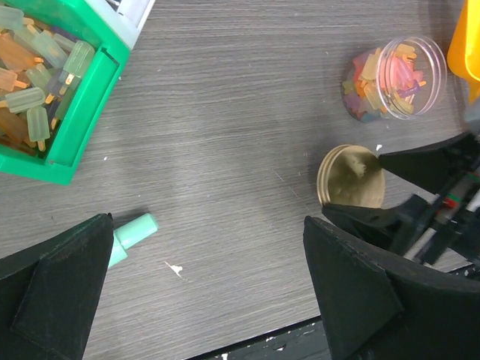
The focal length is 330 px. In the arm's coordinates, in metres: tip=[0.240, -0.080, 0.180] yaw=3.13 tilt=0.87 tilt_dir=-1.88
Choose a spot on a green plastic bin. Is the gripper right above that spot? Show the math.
Green plastic bin: pixel (64, 150)
Spot straight below the gripper: (150, 192)
Error right in the image ≈ -0.070 m
Error up in the image ≈ 0.037 m
Image right, in the arm's axes = (cos(yaw), sin(yaw)) = (cos(3.13), sin(3.13)) = (-1.000, 0.012)
Image up, in the arm's axes = (-sin(yaw), cos(yaw)) = (-0.012, -1.000)
Move = error right · image right + error up · image up = -0.070 · (-1.000, 0.012) + 0.037 · (-0.012, -1.000) = (0.070, -0.038) m
New position = tip + move = (0.240, -0.080) + (0.070, -0.038) = (0.310, -0.118) m
Distance to move = √(0.070² + (-0.038)²) = 0.080 m
Lined up (within 0.02 m)? 0.080 ≥ 0.02, so no
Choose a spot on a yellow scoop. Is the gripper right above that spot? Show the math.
Yellow scoop: pixel (476, 54)
Spot straight below the gripper: (150, 192)
Error right in the image ≈ 0.394 m
Error up in the image ≈ 0.164 m
Image right, in the arm's axes = (cos(yaw), sin(yaw)) = (cos(3.13), sin(3.13)) = (-1.000, 0.012)
Image up, in the arm's axes = (-sin(yaw), cos(yaw)) = (-0.012, -1.000)
Move = error right · image right + error up · image up = 0.394 · (-1.000, 0.012) + 0.164 · (-0.012, -1.000) = (-0.396, -0.159) m
New position = tip + move = (0.240, -0.080) + (-0.396, -0.159) = (-0.156, -0.239) m
Distance to move = √((-0.396)² + (-0.159)²) = 0.427 m
Lined up (within 0.02 m)? 0.427 ≥ 0.02, so no
